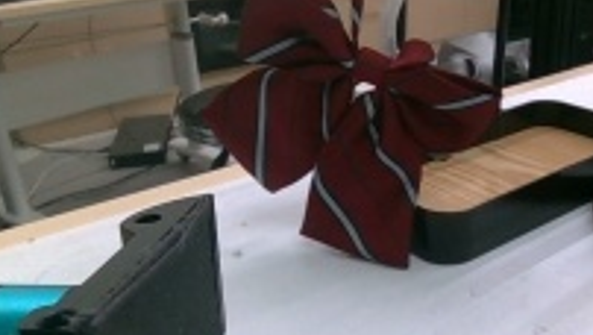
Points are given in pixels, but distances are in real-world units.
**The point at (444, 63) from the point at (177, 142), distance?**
1088 mm.

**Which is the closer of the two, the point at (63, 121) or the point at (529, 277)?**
The point at (529, 277).

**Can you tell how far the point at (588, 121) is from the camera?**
436 mm.

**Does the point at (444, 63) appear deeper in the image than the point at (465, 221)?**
Yes.

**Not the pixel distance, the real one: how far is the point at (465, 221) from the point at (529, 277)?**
42 mm.

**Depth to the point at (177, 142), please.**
2275 mm.

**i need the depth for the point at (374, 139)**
319 mm.

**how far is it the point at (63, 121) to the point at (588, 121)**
2335 mm.

